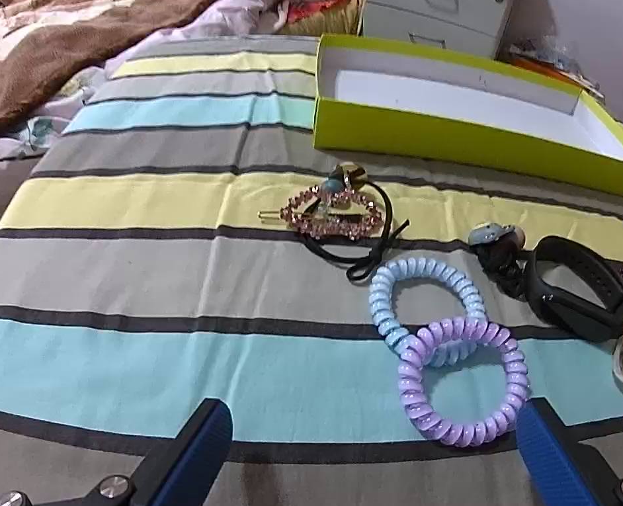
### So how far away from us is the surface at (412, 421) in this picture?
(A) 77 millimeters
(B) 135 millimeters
(B)

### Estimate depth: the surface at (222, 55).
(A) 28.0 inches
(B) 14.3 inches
(B)

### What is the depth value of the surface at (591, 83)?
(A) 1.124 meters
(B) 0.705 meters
(A)

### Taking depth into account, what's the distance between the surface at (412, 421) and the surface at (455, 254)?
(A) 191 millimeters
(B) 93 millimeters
(B)

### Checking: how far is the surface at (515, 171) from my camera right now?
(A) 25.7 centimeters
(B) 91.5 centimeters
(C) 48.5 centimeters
(A)

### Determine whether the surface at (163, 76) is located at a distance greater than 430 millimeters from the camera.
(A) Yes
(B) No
(B)

